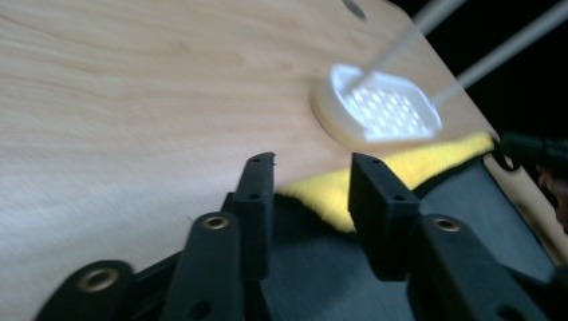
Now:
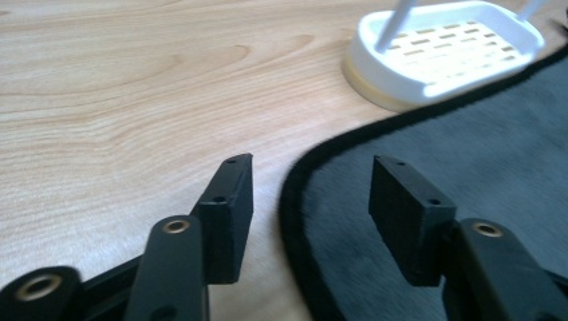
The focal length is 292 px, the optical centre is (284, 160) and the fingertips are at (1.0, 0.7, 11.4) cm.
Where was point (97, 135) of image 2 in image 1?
[107, 90]
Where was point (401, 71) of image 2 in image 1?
[354, 115]
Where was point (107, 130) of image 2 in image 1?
[117, 89]
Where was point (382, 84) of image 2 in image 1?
[338, 121]
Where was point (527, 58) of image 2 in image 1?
[428, 133]
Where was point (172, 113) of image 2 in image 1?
[174, 91]
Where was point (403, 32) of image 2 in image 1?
[358, 86]
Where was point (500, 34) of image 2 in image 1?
[416, 109]
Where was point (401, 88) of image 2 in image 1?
[350, 128]
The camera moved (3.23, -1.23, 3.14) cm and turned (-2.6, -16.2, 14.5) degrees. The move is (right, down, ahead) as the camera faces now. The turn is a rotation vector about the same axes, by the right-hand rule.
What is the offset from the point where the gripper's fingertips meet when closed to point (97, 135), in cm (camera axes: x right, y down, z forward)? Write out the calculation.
Same point in image 1: (107, 90)
Lens distortion: small
Corrected for the turn = (107, 90) rotated by (2.6, 16.2, -14.5) degrees = (192, 117)
Disparity in x = 192 − 97 = 95 px
Pixels from centre = 192 − 284 = -92 px
Depth = (focal length × move right − pixels from centre × move ahead) / disparity = (292 × 3.23 − (-92) × 3.14) / 95 = (943.16 − (-288.88)) / 95 = 1232.04 / 95 = 13.0 cm
Right of the camera = (x − centre x) × depth / focal length = (97 − 284) × 13.0 / 292 = -8.3 cm
Down from the camera = (y − centre y) × depth / focal length = (135 − 160) × 13.0 / 292 = -1.1 cm
Offset = (right, down, depth) − fingertips = (-8.3, -1.1, 13.0) − (1.0, 0.7, 11.4) = (-9.3, -1.8, 1.6) cm
Between the fingers? no
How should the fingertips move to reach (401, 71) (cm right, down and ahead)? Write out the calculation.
Same point in image 1: (354, 115)
Lens distortion: small
Corrected for the turn = (354, 115) rotated by (2.6, 16.2, -14.5) degrees = (433, 66)
Disparity in x = 433 − 401 = 32 px
Pixels from centre = 433 − 284 = 149 px
Depth = (focal length × move right − pixels from centre × move ahead) / disparity = (292 × 3.23 − 149 × 3.14) / 32 = (943.16 − 467.86) / 32 = 475.3 / 32 = 14.9 cm
Right of the camera = (x − centre x) × depth / focal length = (401 − 284) × 14.9 / 292 = 6.0 cm
Down from the camera = (y − centre y) × depth / focal length = (71 − 160) × 14.9 / 292 = -4.5 cm
Offset = (right, down, depth) − fingertips = (6.0, -4.5, 14.9) − (1.0, 0.7, 11.4) = (5.0, -5.2, 3.5) cm
Between the fingers? no
